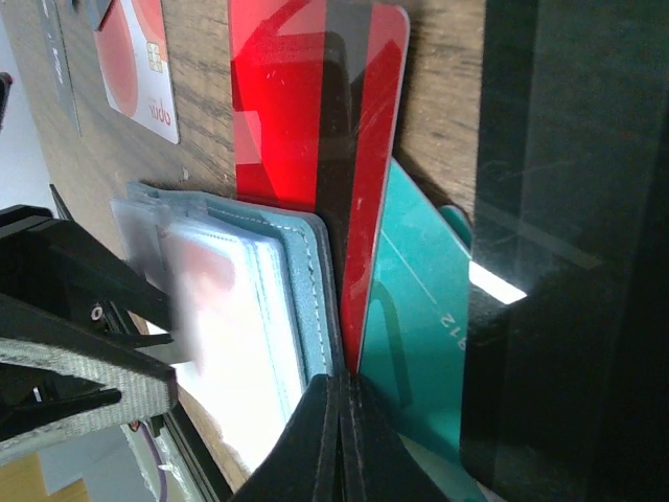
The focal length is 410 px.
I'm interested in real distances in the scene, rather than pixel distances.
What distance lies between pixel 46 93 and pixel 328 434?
1.317 feet

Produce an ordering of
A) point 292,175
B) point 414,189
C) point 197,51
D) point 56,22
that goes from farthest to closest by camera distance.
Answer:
point 56,22
point 197,51
point 292,175
point 414,189

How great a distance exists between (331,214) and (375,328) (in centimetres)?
2.5

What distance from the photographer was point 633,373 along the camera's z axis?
4.6 centimetres

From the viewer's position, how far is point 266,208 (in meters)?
0.099

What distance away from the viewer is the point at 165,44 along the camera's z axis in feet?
0.416

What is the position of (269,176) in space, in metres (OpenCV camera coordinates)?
(-0.015, -0.018, 0.100)

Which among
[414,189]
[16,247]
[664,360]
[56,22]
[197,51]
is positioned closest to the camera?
[664,360]

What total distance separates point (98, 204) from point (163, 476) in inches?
10.99

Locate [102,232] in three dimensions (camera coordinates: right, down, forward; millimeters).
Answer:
(-185, -15, 326)

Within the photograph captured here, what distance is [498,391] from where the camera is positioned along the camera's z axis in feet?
0.205

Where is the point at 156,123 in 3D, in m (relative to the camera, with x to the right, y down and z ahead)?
(-0.067, -0.048, 0.153)

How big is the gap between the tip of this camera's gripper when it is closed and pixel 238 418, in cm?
5.8

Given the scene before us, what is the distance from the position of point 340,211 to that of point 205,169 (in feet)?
0.224

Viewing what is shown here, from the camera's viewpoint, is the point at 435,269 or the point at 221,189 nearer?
the point at 435,269

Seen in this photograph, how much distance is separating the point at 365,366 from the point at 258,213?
0.145 feet

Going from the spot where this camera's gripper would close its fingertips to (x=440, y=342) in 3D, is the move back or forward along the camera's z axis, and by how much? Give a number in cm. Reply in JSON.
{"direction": "back", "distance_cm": 2.6}

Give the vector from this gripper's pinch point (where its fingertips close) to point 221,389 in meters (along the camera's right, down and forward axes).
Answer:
(-0.041, 0.014, 0.047)

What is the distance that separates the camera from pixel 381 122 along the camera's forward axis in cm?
6.6

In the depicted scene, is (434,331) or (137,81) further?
(137,81)

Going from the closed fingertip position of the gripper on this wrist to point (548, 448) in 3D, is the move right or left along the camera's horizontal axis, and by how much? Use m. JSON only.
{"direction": "right", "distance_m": 0.029}

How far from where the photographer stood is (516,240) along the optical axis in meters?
0.053

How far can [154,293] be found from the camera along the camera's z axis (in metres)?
0.156

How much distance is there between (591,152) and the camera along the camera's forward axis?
1.72 inches

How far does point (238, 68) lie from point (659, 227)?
89 mm

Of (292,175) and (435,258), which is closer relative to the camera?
(435,258)

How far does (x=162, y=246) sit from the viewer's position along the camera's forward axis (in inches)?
5.72
